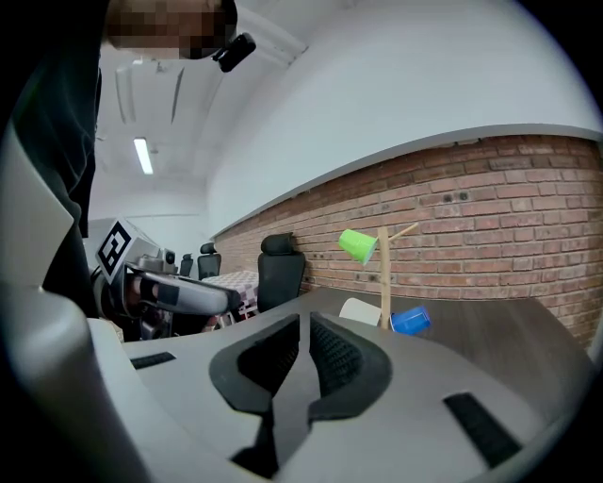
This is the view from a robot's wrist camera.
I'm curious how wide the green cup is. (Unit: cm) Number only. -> 5.8
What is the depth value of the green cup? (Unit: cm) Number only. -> 30.8
